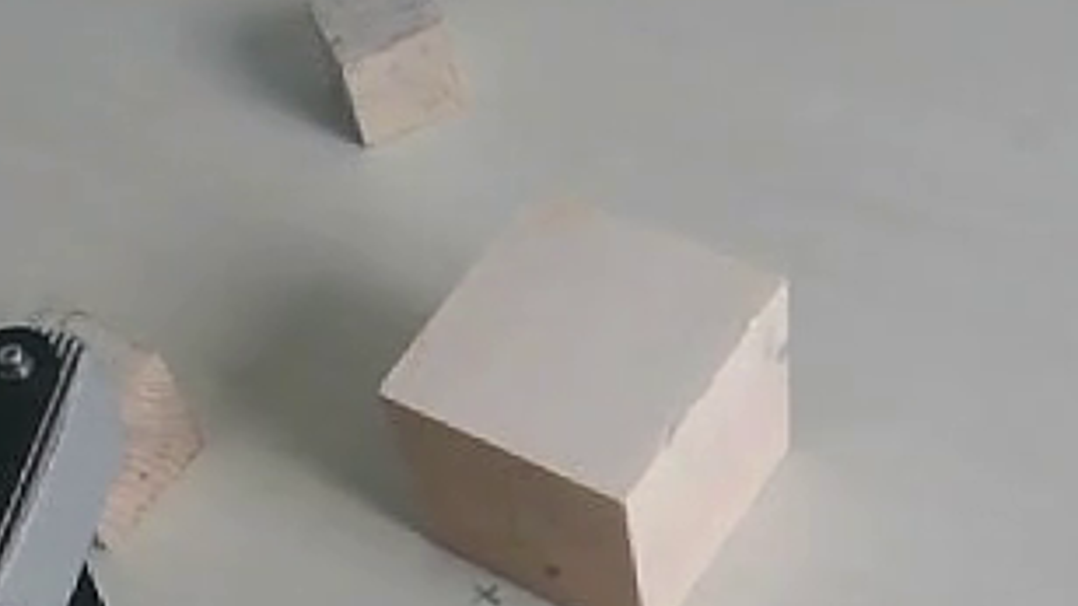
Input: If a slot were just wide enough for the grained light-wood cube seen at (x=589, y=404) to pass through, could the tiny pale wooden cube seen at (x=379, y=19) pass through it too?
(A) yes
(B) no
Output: (A)
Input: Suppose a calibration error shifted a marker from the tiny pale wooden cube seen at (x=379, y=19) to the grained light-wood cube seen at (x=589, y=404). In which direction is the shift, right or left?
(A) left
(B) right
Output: (B)
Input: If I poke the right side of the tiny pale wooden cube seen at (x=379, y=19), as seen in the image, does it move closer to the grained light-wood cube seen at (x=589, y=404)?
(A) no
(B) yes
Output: (A)
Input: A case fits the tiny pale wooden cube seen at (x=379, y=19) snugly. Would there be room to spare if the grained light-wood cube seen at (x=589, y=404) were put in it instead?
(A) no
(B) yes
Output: (A)
